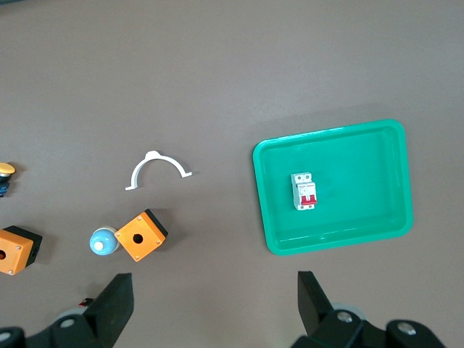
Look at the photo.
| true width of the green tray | 33.0 centimetres. |
